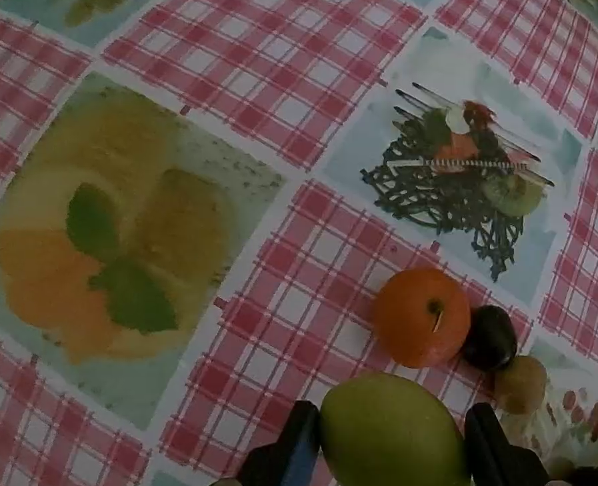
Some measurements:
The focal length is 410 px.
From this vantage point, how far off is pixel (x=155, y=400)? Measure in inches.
5.5
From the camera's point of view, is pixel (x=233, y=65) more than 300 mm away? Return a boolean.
False
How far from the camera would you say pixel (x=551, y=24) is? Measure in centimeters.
21.6
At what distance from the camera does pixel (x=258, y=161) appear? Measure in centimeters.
16.7
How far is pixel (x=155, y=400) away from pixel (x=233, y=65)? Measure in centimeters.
14.4
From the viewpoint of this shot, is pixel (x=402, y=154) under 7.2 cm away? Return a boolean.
False
